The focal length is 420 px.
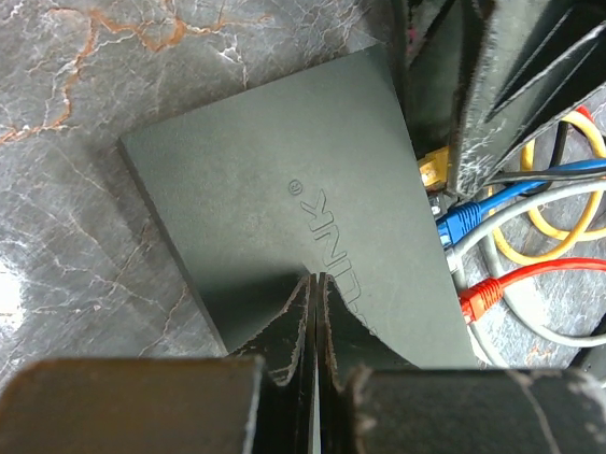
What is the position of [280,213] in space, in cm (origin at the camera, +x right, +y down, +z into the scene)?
(-0.8, -0.5, 14.6)

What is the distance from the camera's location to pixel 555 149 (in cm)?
25.1

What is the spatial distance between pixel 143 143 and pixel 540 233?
0.788 ft

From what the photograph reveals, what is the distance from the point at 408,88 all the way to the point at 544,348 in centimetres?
20.3

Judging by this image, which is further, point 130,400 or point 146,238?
point 146,238

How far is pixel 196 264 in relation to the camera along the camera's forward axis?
0.445 ft

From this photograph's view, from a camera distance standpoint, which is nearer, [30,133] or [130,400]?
[130,400]

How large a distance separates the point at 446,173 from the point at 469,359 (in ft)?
0.283

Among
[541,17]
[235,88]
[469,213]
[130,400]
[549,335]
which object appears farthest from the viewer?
[549,335]

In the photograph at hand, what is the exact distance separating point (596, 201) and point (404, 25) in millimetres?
177

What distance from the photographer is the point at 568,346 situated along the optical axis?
11.25 inches

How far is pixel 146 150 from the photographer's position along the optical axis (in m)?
0.128

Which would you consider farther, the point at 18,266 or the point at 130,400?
the point at 18,266

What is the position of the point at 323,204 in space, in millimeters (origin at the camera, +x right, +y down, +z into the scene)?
(7, -8, 153)

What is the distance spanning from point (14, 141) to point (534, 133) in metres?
0.180

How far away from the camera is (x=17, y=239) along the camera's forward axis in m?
0.134

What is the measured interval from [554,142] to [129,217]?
0.249m

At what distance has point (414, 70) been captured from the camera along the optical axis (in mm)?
175

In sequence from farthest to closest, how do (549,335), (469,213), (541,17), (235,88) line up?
(549,335)
(469,213)
(235,88)
(541,17)

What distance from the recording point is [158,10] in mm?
148

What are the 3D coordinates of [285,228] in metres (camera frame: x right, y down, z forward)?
(-0.006, 0.001, 0.147)

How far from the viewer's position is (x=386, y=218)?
0.166 metres

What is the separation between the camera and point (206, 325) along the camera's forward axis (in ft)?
0.537
